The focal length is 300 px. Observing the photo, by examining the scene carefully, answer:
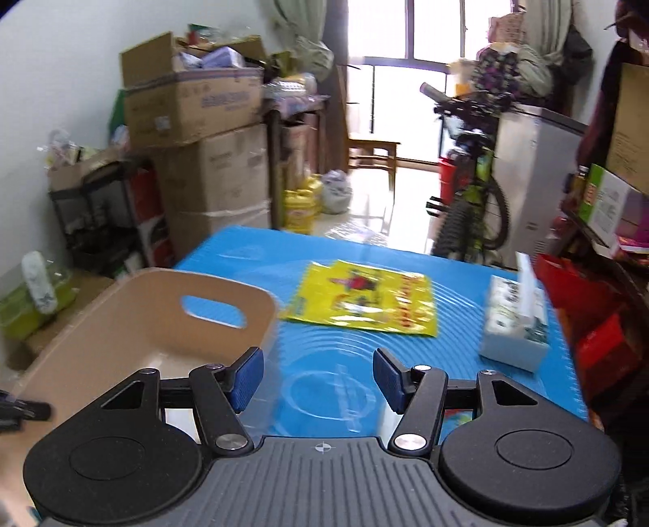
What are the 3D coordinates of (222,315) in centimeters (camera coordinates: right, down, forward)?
(-14.8, 4.6, 42.8)

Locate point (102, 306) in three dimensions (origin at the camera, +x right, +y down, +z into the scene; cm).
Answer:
(-24.0, 2.3, 26.5)

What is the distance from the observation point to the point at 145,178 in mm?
952

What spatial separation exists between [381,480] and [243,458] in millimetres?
27

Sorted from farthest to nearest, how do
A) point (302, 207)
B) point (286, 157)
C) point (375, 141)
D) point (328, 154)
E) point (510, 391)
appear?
point (328, 154), point (375, 141), point (302, 207), point (286, 157), point (510, 391)

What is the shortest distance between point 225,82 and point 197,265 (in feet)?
2.33

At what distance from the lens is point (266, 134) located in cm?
115.7

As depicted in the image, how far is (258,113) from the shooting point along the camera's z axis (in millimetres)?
1068

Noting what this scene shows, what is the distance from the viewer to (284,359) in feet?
1.20

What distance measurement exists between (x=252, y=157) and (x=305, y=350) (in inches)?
38.36

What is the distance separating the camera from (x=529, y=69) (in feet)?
3.60

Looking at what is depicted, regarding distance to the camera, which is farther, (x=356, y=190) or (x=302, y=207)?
(x=356, y=190)

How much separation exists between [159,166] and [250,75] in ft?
1.59

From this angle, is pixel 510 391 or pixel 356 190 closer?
pixel 510 391

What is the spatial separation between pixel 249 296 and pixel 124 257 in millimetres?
987

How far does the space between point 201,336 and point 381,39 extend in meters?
3.21

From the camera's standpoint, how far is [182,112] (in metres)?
0.71

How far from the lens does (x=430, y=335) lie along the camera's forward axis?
0.39 meters

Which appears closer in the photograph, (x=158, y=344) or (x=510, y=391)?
(x=510, y=391)

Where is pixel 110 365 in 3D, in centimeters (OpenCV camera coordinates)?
(-24.7, 9.3, 27.8)

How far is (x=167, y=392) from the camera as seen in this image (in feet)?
0.26

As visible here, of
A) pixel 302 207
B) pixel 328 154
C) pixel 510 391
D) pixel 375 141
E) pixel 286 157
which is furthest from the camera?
pixel 328 154

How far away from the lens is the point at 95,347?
0.26m
